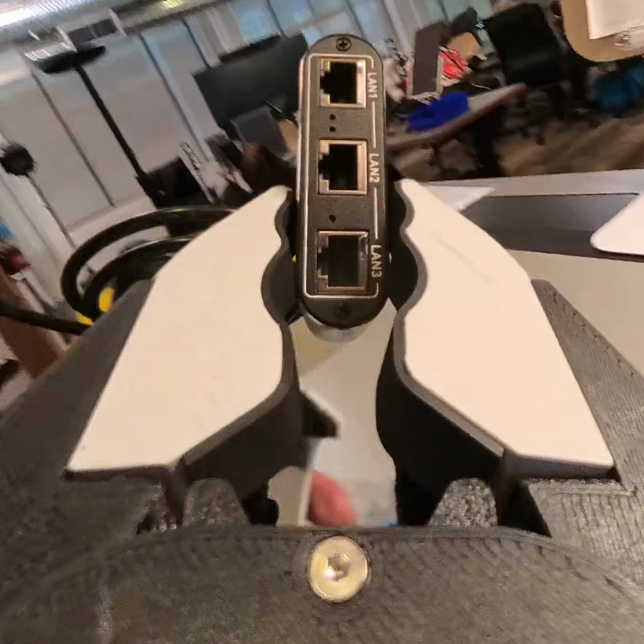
Query: How far does the switch located at [339, 184] lie from the point of view of this shot? Roughly is fine.
Result: approximately 117 mm
Query: If you measured straight from pixel [506, 488] to the switch located at [339, 184] with a ruler, what would you get? Roughly is fine.
Result: approximately 77 mm
Query: quick q: pixel [353, 348] farther from cam than pixel [564, 51]? Reply YES or NO.
Result: NO
Query: i need the depth for pixel [573, 373]
Roughly is fine.
Result: approximately 76 mm
Query: Depth check: is pixel [506, 488] in front of pixel [535, 164] from the camera's point of view? Reply YES or NO.
Result: YES
Query: Where along the depth axis is pixel [256, 298], counting from the camera? Roughly is fine.
Result: approximately 91 mm
Query: Depth reading at pixel [55, 627]? Roughly is fine.
Result: approximately 54 mm
